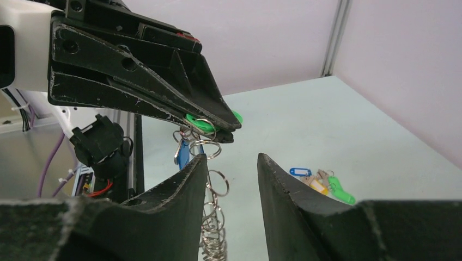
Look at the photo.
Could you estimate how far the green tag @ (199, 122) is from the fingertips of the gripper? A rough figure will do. 3 centimetres
